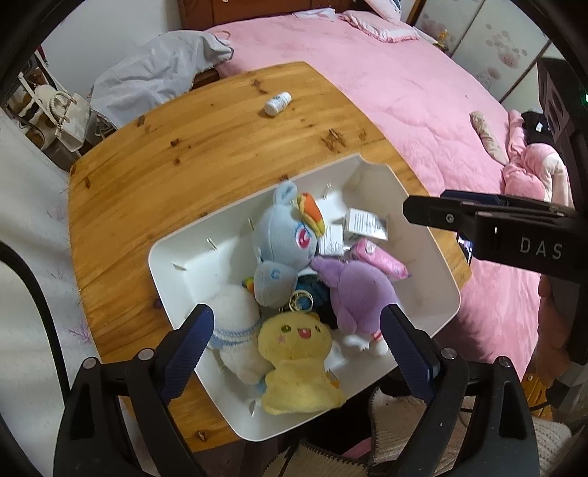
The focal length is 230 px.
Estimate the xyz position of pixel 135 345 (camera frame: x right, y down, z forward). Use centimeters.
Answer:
(-24.0, 15.0, 25.3)

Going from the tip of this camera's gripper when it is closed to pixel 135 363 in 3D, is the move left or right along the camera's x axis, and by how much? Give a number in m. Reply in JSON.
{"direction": "left", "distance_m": 0.062}

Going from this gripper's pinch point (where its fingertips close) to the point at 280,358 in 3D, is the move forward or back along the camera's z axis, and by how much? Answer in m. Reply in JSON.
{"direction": "forward", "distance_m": 0.062}

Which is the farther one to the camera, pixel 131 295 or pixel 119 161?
pixel 119 161

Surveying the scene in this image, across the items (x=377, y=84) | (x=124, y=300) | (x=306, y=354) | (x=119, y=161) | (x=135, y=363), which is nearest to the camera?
(x=135, y=363)

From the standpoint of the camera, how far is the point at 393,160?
37.8 cm

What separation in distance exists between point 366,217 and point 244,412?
0.299 metres

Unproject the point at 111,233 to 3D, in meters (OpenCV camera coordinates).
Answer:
(-0.312, -0.021, 0.290)

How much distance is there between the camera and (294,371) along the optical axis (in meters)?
0.180

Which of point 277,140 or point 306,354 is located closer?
point 306,354

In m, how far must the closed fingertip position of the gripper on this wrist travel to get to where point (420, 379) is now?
0.083

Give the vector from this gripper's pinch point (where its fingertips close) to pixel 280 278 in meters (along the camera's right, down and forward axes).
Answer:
(-0.014, -0.003, 0.089)

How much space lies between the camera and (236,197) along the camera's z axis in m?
0.327

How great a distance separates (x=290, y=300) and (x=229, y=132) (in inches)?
12.09

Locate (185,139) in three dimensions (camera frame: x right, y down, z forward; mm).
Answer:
(-202, -196, 348)

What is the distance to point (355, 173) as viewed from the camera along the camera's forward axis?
308mm

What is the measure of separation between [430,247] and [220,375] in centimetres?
30.3

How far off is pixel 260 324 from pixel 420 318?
8.75 inches

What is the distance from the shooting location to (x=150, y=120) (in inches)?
14.04

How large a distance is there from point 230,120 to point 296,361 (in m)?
0.403

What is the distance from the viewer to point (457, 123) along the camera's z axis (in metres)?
0.660

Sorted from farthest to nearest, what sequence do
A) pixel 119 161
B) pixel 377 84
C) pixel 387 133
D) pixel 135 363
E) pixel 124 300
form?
1. pixel 377 84
2. pixel 387 133
3. pixel 119 161
4. pixel 124 300
5. pixel 135 363

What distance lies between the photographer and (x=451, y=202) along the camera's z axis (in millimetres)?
103

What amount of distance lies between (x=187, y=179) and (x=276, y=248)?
0.218 meters

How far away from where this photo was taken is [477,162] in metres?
0.599

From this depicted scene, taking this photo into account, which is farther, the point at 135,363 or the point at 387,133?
the point at 387,133

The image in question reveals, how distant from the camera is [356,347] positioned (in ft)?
0.931
